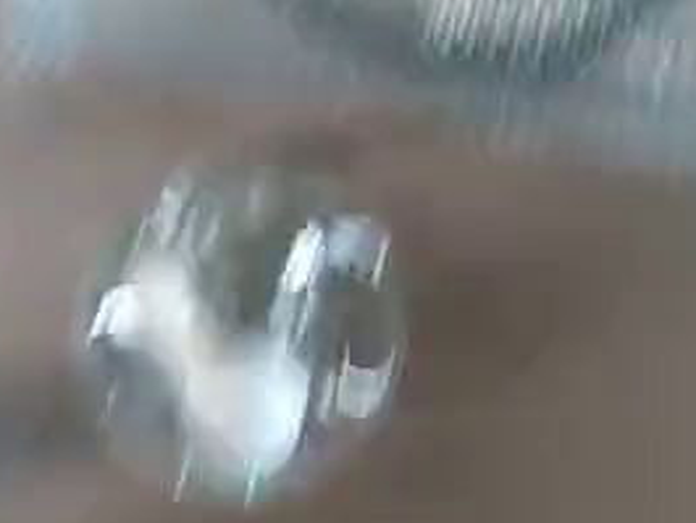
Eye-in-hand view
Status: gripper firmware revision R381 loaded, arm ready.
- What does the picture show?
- A shiny, roundish, glassy or metallic-looking object against a brown background, with a grey shape with pale streaks at the top.
- What depth would a depth sensor at the camera report for the spot at (484, 321)? In centimeters, please.
- 28.6 centimetres
- Report the depth value at the spot at (219, 132). In centimeters, please.
- 26.9 centimetres
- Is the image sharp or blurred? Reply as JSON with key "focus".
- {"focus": "blurred"}
- Where along the depth axis is the point at (245, 324), counting from the camera? In centimeters, please.
- 27.9 centimetres
- How far is the point at (245, 324) from the spot at (363, 385)? In centimeters, please.
- 3.7 centimetres
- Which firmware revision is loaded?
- Firmware revision R381 is loaded.
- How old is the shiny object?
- I can't tell its age from the photo.
